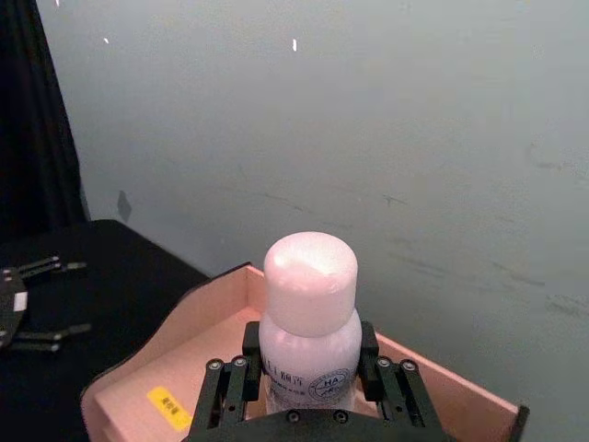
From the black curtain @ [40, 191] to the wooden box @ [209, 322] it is seventy-three centimetres.
